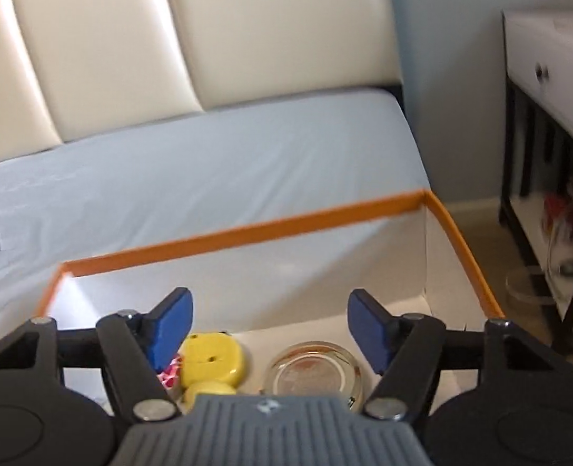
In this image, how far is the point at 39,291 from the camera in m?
0.488

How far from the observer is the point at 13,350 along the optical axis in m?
0.071

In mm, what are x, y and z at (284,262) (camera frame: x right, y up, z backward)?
(-1, -23, -308)

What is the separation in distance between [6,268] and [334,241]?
0.579 metres

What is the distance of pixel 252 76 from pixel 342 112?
8.14 inches

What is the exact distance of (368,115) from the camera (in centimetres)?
68.3

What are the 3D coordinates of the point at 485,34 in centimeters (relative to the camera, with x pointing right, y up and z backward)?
(43.4, 41.6, -69.5)

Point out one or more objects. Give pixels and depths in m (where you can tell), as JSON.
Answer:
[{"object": "yellow toy", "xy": [210, 359], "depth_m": 0.316}, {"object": "orange-rimmed white box", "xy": [258, 230], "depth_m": 0.290}, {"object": "round glass dish", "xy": [316, 374]}, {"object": "pale sheet", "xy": [151, 168], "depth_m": 0.706}, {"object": "cream padded headboard", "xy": [173, 26], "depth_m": 0.716}, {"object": "red-and-white packet", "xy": [168, 374]}]

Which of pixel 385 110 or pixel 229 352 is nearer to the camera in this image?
pixel 229 352

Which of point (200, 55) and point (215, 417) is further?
point (200, 55)

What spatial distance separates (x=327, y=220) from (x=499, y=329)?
211mm

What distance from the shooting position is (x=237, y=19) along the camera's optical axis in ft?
2.257

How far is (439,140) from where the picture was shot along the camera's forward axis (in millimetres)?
874

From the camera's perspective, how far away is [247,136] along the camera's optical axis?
712mm

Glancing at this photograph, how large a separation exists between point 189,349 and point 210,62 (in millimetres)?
629

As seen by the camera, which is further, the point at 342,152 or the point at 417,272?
the point at 342,152

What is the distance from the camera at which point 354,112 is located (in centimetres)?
70.5

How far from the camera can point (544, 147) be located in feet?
2.639
